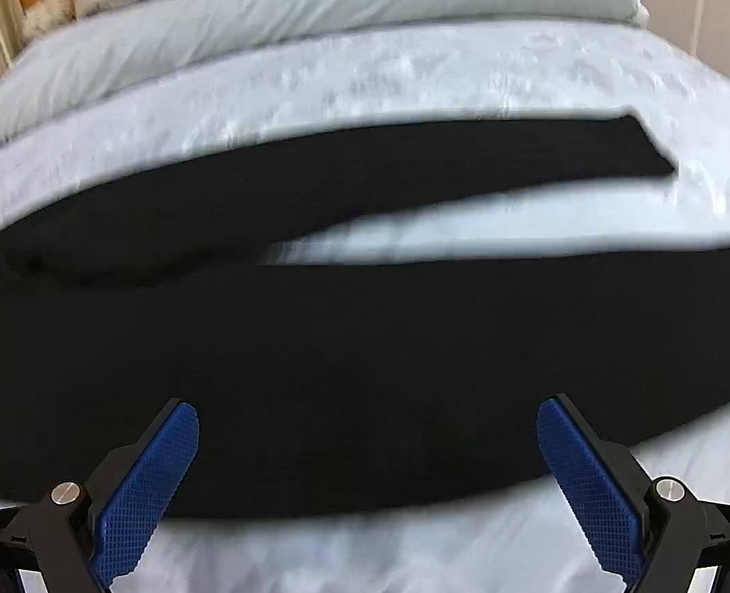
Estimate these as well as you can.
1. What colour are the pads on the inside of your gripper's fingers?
The pads on my gripper's fingers are blue.
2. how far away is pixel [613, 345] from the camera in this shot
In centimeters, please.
21.0 cm
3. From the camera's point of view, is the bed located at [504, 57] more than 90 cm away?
No
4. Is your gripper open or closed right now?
My gripper is open, with its two fingers spread wide apart.
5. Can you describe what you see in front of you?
I see a large piece of dark clothing spread out on a bed with a pale, patterned cover. A long, light-coloured pillow or roll of bedding lies across the far end. The two fingers of my gripper show at the bottom corners of the view.
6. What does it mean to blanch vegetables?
Boil them briefly, then cool them in ice water.
